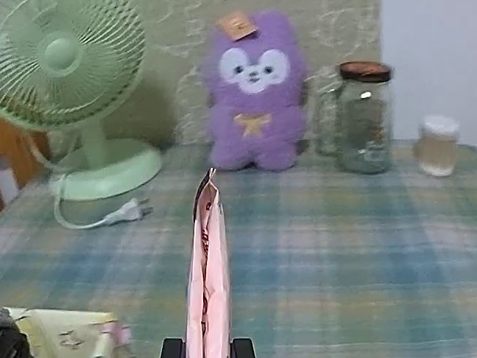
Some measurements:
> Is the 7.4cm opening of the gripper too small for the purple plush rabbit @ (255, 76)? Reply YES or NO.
YES.
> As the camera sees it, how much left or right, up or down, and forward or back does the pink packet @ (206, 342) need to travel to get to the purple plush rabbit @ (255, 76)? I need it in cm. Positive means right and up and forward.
[6.5, 23.6, 45.4]
